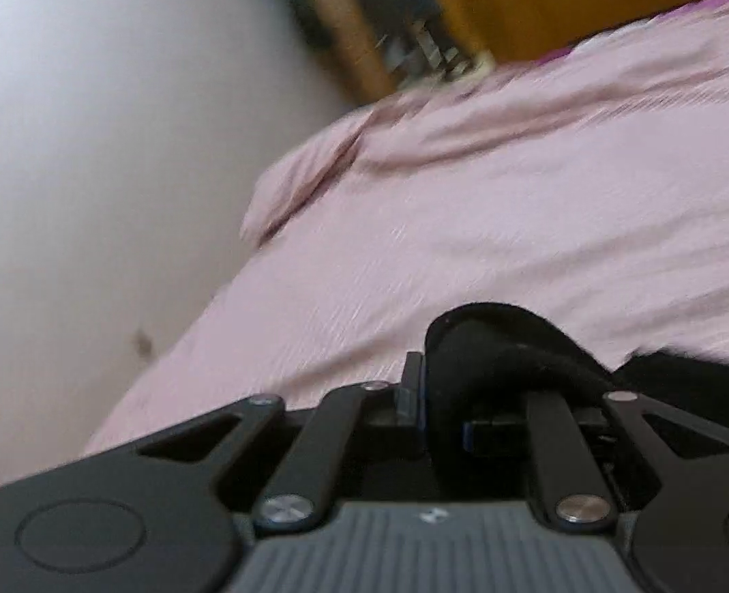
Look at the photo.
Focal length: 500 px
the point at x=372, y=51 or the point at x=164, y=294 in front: the point at x=164, y=294
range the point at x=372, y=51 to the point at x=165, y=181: 1.57 m
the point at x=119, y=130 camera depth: 1.73 m
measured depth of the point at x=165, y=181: 1.88 m
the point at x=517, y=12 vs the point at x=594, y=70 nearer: the point at x=594, y=70
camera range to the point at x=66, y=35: 1.53 m
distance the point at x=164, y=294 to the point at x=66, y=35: 1.11 m
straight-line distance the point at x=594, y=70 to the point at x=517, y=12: 1.90 m
